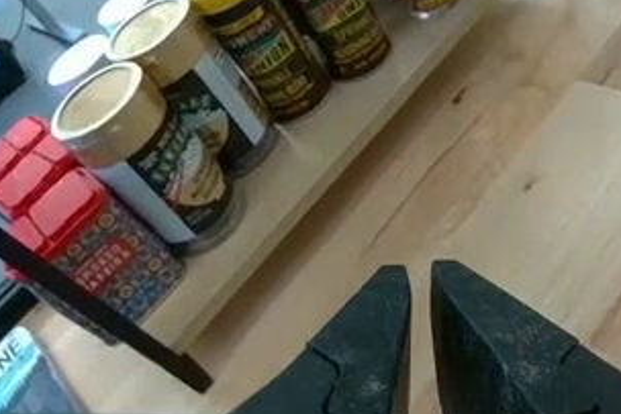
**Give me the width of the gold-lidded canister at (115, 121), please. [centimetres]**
around 5.3cm

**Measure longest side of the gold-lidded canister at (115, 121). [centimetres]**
around 12.1cm

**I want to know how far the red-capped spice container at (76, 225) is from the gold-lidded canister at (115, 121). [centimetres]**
around 6.1cm

